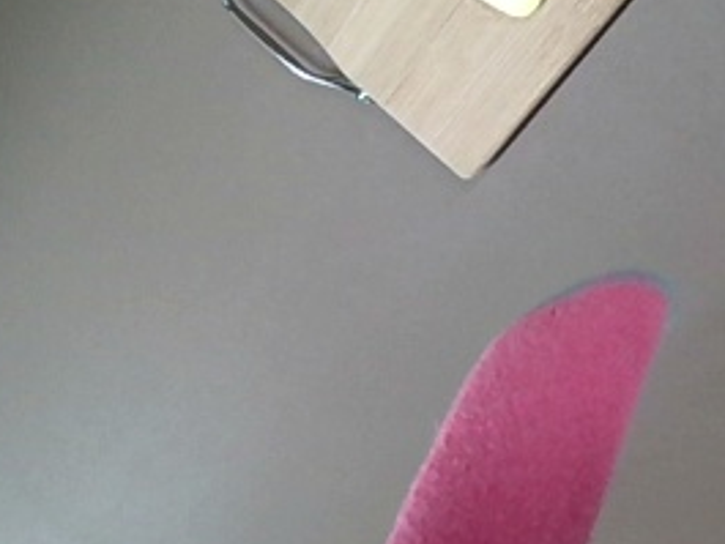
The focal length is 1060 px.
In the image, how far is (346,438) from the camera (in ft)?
2.014

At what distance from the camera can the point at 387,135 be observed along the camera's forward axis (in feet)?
1.735

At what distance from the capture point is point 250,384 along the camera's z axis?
0.629 metres

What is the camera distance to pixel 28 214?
652 millimetres

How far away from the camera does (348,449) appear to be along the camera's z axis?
0.616m

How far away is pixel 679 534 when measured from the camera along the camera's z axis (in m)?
0.541

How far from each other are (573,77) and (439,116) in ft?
0.218

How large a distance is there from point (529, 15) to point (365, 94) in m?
0.097

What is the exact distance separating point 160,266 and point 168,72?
4.50 inches

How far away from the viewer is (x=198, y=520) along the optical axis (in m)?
0.692

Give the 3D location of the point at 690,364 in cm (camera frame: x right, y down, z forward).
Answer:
(16.1, 4.6, 50.3)

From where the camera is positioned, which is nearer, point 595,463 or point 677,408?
point 595,463

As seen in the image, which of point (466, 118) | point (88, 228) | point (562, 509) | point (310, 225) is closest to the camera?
point (562, 509)

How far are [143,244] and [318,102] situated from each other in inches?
5.83

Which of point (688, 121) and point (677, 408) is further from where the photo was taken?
point (677, 408)

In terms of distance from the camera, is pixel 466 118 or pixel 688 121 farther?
pixel 466 118

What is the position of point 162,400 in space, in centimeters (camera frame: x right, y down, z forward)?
(-11.8, 7.8, 66.4)

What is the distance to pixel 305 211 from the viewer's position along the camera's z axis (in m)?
0.567

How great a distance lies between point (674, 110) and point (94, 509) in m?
0.473

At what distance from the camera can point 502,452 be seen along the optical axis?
0.206 meters

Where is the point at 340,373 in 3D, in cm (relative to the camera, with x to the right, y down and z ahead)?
(-1.0, 5.7, 59.8)

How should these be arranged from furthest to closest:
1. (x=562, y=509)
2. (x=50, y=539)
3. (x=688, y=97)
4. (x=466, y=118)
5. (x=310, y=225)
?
(x=50, y=539)
(x=310, y=225)
(x=466, y=118)
(x=688, y=97)
(x=562, y=509)
